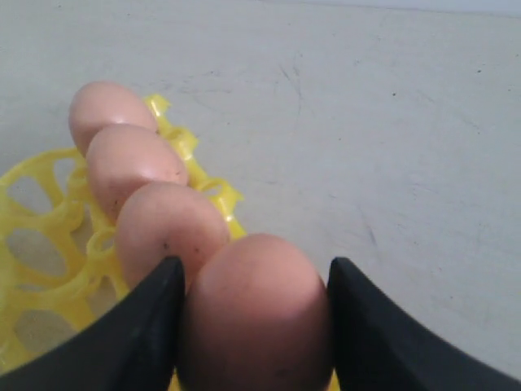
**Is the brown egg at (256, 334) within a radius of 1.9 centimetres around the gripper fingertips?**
No.

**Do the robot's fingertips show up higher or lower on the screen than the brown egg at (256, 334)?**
Higher.

